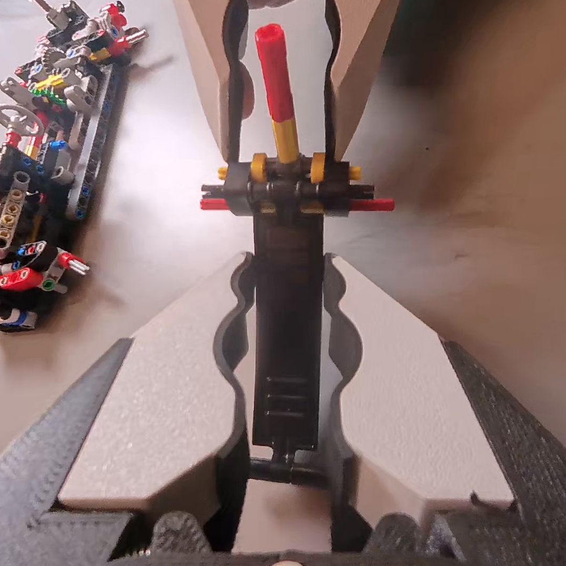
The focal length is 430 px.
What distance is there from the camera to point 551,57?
0.562 ft

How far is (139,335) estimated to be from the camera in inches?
3.79

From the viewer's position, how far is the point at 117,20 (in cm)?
30.3

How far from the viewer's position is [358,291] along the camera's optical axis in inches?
4.41

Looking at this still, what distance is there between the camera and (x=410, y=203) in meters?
0.175

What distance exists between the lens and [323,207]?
0.460 ft

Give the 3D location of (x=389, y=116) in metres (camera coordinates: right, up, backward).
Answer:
(0.049, 0.075, -0.195)

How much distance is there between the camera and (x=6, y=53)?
406 millimetres

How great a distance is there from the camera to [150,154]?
0.856ft

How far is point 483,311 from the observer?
0.147m

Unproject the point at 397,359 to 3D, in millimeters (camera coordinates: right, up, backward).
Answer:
(24, -16, -89)

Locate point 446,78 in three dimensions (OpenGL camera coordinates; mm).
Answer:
(72, 89, -189)
